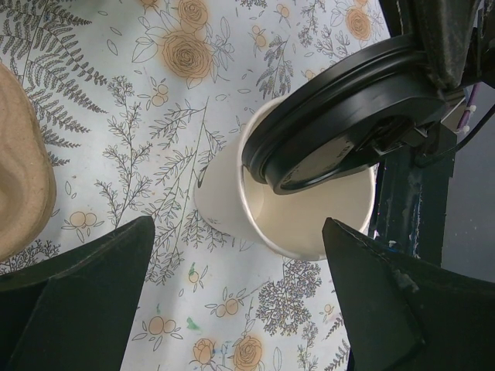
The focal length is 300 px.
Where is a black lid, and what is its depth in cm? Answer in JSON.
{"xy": [370, 106], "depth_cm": 9.7}
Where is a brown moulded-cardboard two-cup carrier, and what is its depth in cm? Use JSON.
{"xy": [28, 188], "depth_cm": 13.9}
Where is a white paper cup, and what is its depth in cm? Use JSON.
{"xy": [348, 204], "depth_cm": 17.5}
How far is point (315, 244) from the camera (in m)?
0.166
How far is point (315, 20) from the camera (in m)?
0.319
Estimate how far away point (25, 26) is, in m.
0.202
